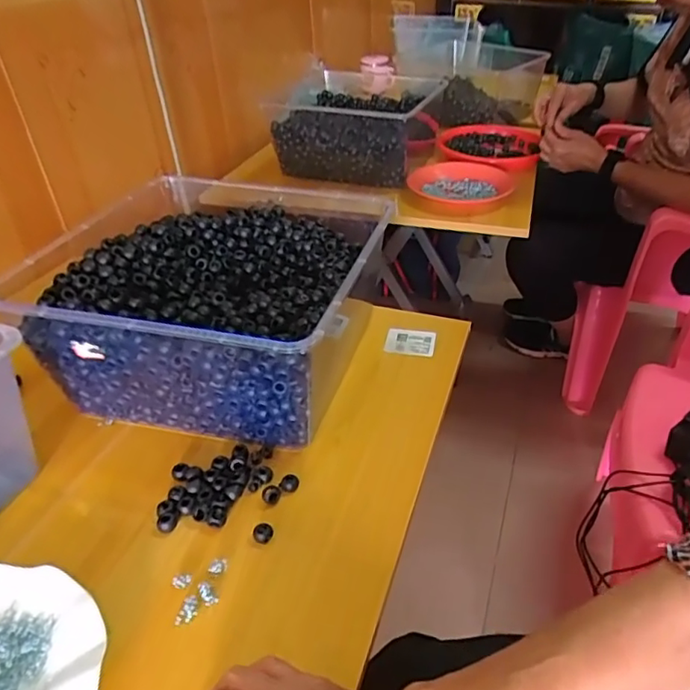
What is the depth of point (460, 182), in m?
1.032
